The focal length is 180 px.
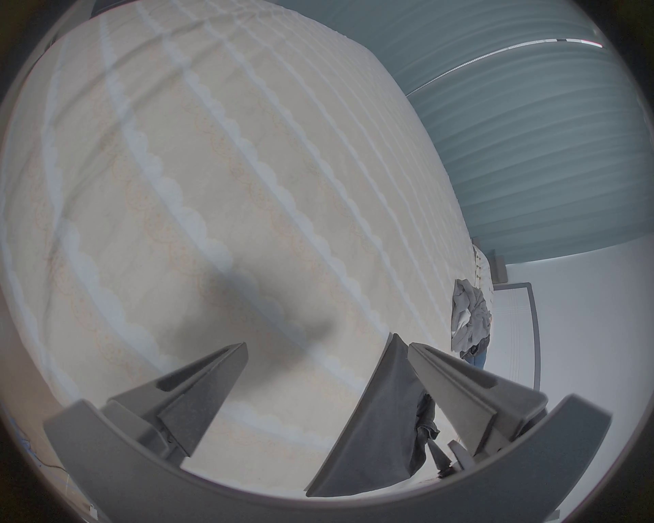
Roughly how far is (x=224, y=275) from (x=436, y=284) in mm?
425

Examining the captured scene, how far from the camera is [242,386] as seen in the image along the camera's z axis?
105 millimetres

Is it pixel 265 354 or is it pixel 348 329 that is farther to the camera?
pixel 348 329

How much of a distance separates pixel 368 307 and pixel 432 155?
2.820 feet

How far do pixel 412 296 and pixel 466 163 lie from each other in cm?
140.3

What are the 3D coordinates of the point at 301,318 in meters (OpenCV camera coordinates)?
(-0.021, 0.049, 0.148)

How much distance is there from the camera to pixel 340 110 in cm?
23.4

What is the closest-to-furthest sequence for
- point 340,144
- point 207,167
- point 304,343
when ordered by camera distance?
point 207,167
point 304,343
point 340,144

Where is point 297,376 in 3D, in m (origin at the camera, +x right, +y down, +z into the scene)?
(-0.024, 0.098, 0.136)

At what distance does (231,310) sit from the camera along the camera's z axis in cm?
11.2

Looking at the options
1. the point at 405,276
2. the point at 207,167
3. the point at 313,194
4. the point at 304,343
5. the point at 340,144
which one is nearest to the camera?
the point at 207,167

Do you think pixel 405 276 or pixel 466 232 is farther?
pixel 466 232

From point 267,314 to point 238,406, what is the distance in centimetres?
7.5

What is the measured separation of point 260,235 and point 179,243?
0.195 ft

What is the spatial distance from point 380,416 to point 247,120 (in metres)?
0.378

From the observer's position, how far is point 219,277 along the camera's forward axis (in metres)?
0.111

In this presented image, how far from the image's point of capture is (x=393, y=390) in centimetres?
20.3

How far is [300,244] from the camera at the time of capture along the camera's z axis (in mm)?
159

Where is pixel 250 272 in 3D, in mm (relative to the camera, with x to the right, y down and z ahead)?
(-56, 8, 126)

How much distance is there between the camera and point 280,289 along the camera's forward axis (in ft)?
0.460

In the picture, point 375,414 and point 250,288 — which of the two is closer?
point 250,288

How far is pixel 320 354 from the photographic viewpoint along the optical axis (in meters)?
0.154

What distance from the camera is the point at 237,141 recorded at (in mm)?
128
